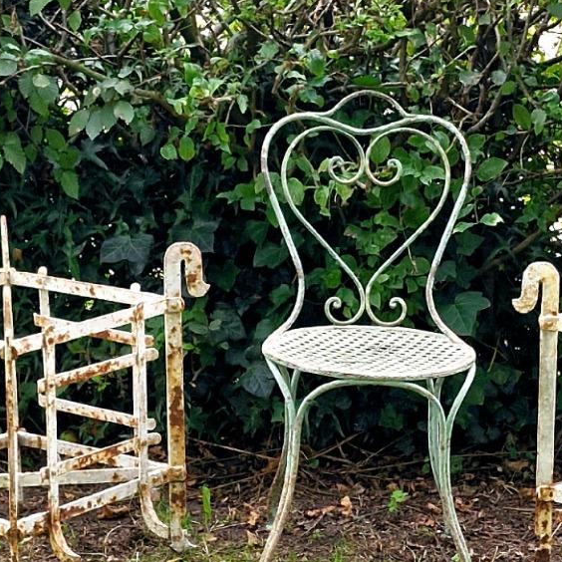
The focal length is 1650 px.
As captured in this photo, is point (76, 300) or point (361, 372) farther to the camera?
point (76, 300)

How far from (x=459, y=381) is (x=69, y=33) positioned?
4.88 ft

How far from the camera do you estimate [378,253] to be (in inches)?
179

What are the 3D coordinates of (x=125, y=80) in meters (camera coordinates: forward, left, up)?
(4.51, 0.42, 0.54)

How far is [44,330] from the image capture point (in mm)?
3794

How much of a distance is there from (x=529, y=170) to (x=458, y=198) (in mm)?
580

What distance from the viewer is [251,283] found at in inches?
188

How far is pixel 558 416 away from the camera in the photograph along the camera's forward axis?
479 centimetres

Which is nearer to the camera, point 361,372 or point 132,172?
point 361,372

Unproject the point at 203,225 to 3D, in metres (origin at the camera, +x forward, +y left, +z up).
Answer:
(4.61, 0.21, 0.15)

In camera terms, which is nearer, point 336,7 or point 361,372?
point 361,372

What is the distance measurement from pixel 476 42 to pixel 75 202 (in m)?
1.22

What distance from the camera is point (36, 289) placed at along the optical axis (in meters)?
4.68

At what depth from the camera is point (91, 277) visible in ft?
15.6

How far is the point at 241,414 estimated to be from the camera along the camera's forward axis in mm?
4753

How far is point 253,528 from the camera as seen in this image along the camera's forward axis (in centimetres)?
436

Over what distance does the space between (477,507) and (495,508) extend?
0.05 meters

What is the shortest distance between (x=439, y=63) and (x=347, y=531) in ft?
4.29

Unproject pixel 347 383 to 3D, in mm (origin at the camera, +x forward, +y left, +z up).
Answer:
(3661, -147, -227)

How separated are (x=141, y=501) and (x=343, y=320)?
87cm

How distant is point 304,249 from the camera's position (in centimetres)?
472
